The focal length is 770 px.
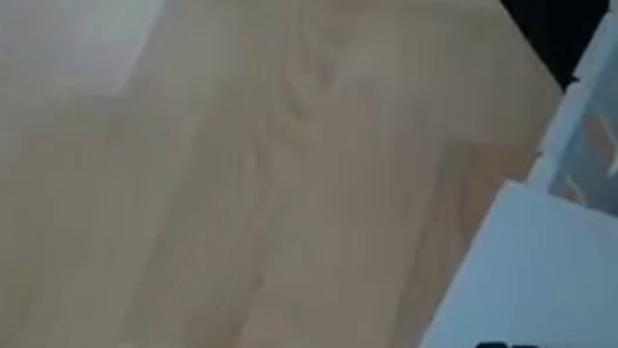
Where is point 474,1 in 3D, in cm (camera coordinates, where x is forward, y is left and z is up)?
(20.2, -4.4, 4.5)

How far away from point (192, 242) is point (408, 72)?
77 mm

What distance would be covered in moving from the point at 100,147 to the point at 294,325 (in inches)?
4.10

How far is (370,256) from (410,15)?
0.225ft

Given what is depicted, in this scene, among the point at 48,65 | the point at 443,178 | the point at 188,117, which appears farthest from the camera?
the point at 48,65

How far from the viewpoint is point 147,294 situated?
227mm

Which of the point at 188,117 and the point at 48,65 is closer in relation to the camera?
the point at 188,117

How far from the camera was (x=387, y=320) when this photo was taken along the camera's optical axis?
17.9 cm

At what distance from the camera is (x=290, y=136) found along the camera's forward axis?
220 mm

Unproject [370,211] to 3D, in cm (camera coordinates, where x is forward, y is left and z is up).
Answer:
(19.4, -1.6, -1.0)

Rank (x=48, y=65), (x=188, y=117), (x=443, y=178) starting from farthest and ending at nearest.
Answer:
(x=48, y=65) → (x=188, y=117) → (x=443, y=178)

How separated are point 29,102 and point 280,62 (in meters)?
0.11

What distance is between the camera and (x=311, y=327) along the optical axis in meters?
0.19

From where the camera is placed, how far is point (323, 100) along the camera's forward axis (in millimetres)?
217

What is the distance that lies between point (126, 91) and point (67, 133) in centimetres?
2.7

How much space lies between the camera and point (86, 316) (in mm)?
238

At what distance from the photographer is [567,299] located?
0.318 feet

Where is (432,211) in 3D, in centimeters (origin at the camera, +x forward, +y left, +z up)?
(18.3, -3.0, -0.9)

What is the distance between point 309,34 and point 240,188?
49mm

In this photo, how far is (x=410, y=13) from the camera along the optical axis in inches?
8.33

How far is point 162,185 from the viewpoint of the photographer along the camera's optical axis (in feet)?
0.79
